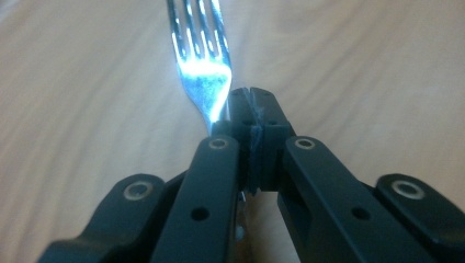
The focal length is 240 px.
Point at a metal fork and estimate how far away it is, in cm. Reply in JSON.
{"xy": [195, 19], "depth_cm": 11.4}
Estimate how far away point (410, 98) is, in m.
0.118
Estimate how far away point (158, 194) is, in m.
0.062
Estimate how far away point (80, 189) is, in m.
0.107
